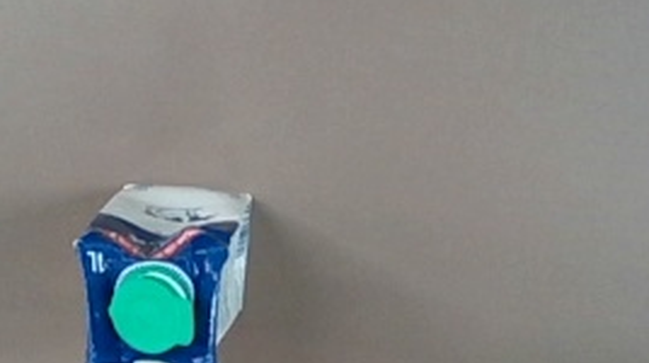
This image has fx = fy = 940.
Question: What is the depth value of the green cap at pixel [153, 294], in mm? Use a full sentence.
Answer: Seen from the camera, the green cap at pixel [153, 294] lies at a depth of 336 millimeters.

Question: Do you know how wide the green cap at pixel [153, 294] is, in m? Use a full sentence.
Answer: Side to side, the width of the green cap at pixel [153, 294] is about 0.030 meters.

